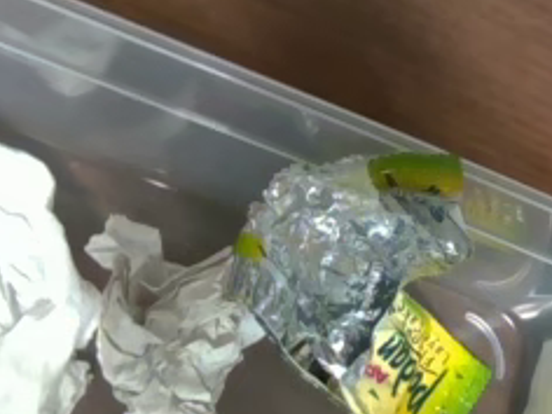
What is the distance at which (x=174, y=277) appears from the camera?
0.261 m

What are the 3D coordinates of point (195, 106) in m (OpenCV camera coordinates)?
(-0.023, -0.030, 0.238)

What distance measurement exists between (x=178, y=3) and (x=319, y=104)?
0.451 feet

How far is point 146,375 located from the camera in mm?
256

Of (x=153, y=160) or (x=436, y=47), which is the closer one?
(x=153, y=160)

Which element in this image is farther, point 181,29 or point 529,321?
point 181,29

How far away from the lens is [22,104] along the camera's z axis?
0.910 ft

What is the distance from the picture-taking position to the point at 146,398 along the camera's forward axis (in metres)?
0.260

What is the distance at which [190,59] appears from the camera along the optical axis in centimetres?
21.8

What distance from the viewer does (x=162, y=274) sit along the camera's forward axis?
0.260 metres

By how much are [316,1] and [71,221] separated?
0.143 meters

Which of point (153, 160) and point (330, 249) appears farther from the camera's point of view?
point (153, 160)

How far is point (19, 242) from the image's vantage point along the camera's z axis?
26.4cm

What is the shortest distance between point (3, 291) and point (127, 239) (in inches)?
1.91

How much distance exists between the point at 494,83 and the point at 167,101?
0.564 feet

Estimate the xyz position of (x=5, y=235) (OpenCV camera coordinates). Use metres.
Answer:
(-0.089, 0.010, 0.266)

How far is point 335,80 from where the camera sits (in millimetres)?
336

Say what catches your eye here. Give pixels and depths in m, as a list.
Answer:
- yellow-green wrapper [412,384]: 0.287 m
